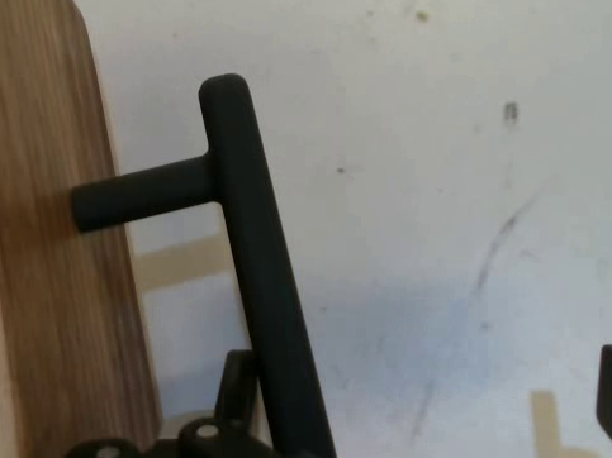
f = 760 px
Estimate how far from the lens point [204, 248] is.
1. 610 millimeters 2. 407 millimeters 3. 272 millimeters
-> 3.
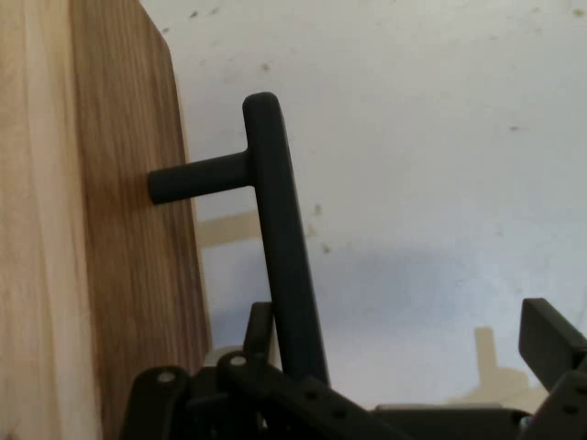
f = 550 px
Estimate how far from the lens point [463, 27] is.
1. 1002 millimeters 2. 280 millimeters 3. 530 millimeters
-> 2.
